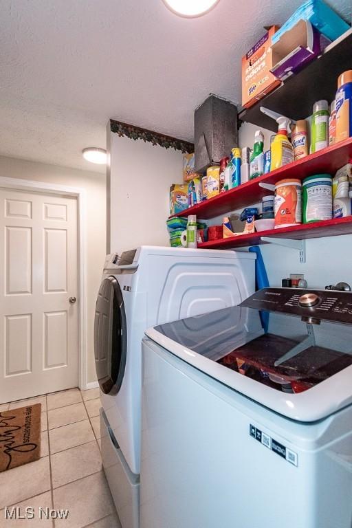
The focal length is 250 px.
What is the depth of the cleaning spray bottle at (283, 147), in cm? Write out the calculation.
Endpoints: (283, 116), (281, 166)
Physical size ≈ 23.4 cm
Apparent size = √((283 - 281)² + (166 - 116)²) = 50 px
Distance from the camera = focal length × physical size / apparent size = 250 × 23.4 / 50 = 117.0 cm
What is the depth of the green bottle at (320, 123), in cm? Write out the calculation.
Endpoints: (320, 100), (318, 150)
Physical size ≈ 20.9 cm
Apparent size = √((320 - 318)² + (150 - 100)²) = 50 px
Distance from the camera = focal length × physical size / apparent size = 250 × 20.9 / 50 = 104.5 cm
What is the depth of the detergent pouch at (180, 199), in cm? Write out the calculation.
Endpoints: (174, 184), (175, 215)
Physical size ≈ 25.6 cm
Apparent size = √((175 - 174)² + (215 - 184)²) = 31 px
Distance from the camera = focal length × physical size / apparent size = 250 × 25.6 / 31 = 206.5 cm
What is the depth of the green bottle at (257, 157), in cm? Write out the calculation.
Endpoints: (256, 130), (256, 177)
Physical size ≈ 25.2 cm
Apparent size = 177 - 130 = 47 px
Distance from the camera = focal length × physical size / apparent size = 250 × 25.2 / 47 = 134.0 cm
